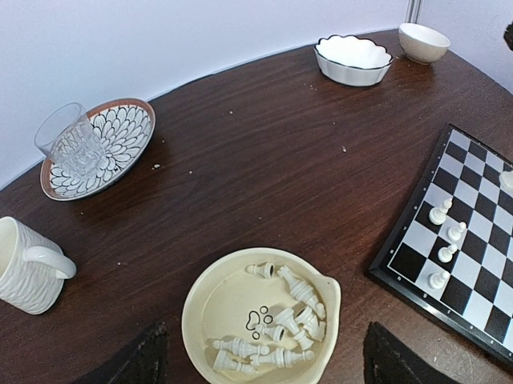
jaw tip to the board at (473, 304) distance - 0.236 m
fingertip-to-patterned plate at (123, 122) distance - 0.422 m
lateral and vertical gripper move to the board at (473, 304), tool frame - right by 0.205 m, down by 0.089 m
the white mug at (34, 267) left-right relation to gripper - left
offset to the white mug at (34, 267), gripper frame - left by 0.249 m, down by 0.068 m, forward by 0.098 m
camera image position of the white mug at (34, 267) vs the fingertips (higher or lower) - higher
